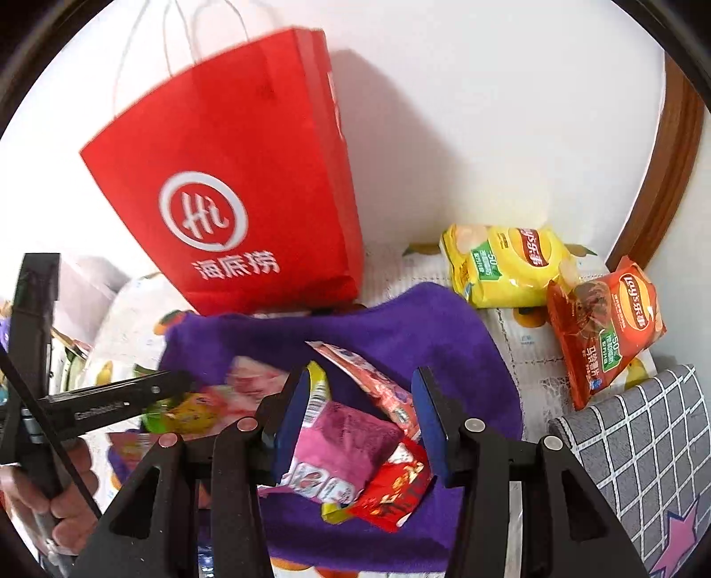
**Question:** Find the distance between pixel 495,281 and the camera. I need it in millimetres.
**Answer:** 250 mm.

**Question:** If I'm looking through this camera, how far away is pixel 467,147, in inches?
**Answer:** Close to 9.9 in.

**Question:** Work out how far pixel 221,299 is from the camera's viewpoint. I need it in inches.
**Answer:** Depth: 11.4 in.

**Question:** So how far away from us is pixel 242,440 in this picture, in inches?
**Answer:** Estimated at 2.6 in.

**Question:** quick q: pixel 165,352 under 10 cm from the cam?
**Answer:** Nope.

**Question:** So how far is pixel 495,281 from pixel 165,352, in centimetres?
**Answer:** Looks like 37.1 cm.

